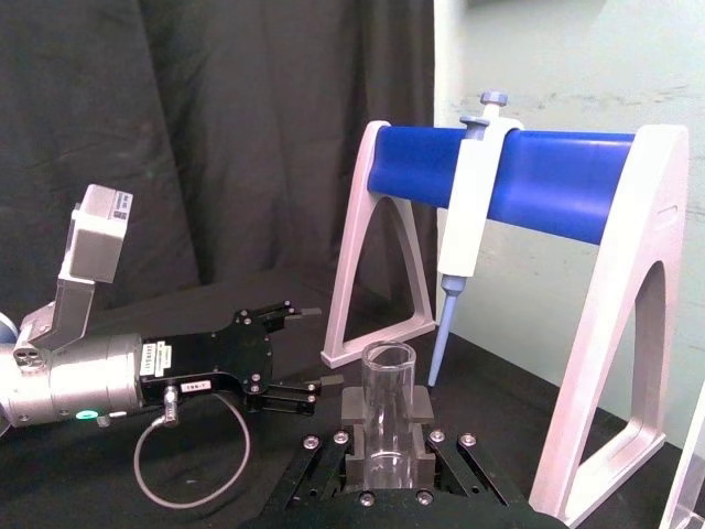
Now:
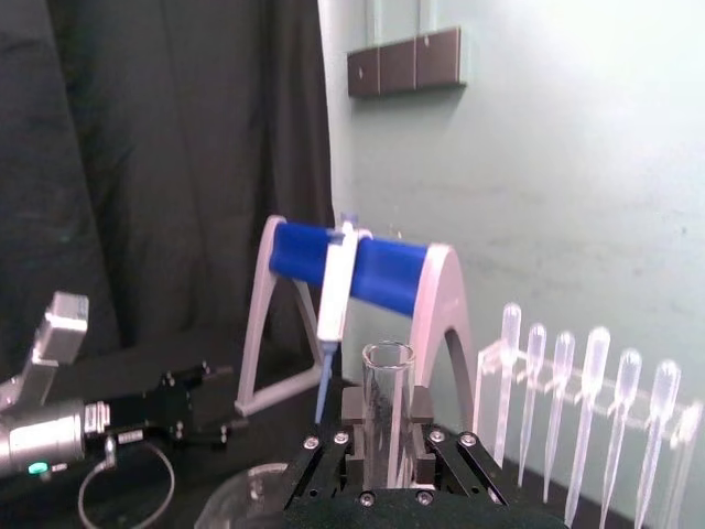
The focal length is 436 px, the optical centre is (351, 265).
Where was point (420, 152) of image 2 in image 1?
[556, 52]
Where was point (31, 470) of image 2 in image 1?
[79, 416]
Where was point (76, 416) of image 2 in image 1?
[129, 355]
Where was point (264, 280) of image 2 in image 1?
[362, 201]
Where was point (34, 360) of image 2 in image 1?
[65, 276]
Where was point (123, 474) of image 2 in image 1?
[194, 426]
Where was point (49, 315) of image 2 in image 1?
[75, 212]
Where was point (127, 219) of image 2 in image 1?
[204, 141]
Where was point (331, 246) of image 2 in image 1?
[465, 141]
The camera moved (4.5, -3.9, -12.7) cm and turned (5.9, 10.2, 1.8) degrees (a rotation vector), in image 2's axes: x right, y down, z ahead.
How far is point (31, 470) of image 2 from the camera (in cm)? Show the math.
Same point in image 1: (79, 416)
Lens distortion: small
With the camera's turn undone = (79, 416) rotated by (-5.9, -10.2, -1.8) degrees = (-54, 507)
Disparity in x = -54 - 31 = -85 px
Pixels from centre = -54 - 351 = -405 px
Depth = (focal length · move right - pixels from centre · move ahead) / disparity = (436 · 4.5 - (-405) · (-12.7)) / (-85) = (1962 - 5143.5) / (-85) = -3181.5 / (-85) = 37.4 cm
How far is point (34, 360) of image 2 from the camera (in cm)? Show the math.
Same point in image 1: (65, 276)
Lens distortion: small
With the camera's turn undone = (65, 276) rotated by (-5.9, -10.2, -1.8) degrees = (-65, 338)
Disparity in x = -65 - 34 = -99 px
Pixels from centre = -65 - 351 = -416 px
Depth = (focal length · move right - pixels from centre · move ahead) / disparity = (436 · 4.5 - (-416) · (-12.7)) / (-99) = (1962 - 5283.2) / (-99) = -3321.2 / (-99) = 33.5 cm
